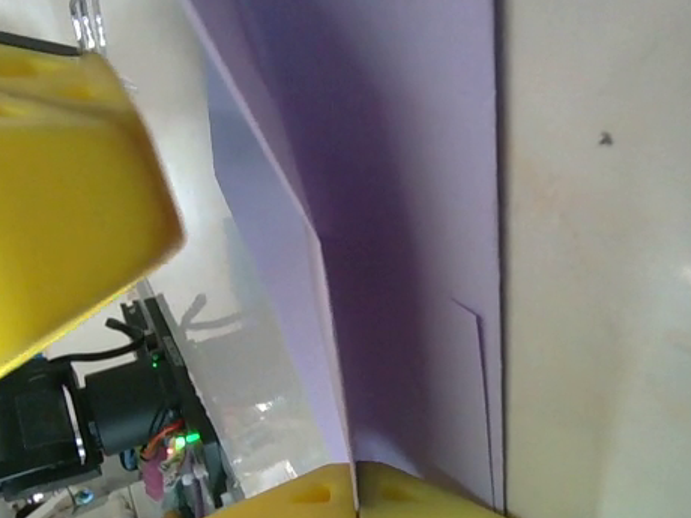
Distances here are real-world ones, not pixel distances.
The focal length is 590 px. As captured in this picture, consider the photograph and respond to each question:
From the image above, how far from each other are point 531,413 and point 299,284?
0.076m

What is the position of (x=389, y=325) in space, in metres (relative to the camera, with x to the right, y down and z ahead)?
(0.007, 0.010, 0.089)

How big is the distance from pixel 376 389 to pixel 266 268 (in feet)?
0.195

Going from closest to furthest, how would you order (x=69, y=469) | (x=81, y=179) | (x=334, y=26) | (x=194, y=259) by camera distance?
1. (x=81, y=179)
2. (x=334, y=26)
3. (x=194, y=259)
4. (x=69, y=469)

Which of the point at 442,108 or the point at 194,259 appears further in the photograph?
the point at 194,259

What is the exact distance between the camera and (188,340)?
0.355m

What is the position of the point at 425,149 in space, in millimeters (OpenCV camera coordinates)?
(9, -13, 68)

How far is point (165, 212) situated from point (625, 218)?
4.5 cm

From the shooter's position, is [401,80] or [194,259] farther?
[194,259]

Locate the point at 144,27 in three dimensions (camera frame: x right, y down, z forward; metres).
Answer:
(-0.080, -0.093, 0.240)

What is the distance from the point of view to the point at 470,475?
0.080 metres

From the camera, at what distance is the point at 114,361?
48.5 cm

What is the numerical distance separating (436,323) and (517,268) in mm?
19

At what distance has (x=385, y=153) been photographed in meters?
0.077

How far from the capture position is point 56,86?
7.6cm

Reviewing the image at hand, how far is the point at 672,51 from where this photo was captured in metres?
0.040

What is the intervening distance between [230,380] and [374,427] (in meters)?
0.156

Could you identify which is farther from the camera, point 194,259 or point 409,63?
point 194,259

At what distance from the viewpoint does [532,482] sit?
67 mm

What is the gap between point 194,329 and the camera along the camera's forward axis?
1.054 ft

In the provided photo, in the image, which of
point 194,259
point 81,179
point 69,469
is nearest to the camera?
point 81,179

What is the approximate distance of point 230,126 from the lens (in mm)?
146

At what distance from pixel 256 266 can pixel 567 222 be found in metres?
0.115
